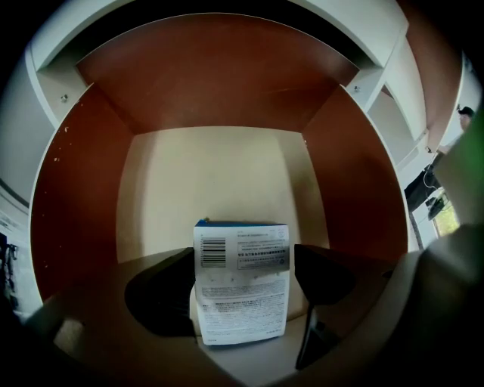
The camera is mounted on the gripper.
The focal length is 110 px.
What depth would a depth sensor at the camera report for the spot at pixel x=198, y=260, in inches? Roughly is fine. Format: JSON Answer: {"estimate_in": 3}
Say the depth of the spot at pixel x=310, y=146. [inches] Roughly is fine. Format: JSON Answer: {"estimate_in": 6}
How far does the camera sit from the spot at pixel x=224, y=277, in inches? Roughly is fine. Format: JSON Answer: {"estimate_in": 3}
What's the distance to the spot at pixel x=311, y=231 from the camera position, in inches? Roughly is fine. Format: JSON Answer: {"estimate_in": 6}
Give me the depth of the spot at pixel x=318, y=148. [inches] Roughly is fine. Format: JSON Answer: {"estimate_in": 5}
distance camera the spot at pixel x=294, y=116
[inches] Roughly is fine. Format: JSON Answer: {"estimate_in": 6}
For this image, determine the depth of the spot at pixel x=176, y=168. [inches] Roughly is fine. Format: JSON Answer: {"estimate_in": 6}
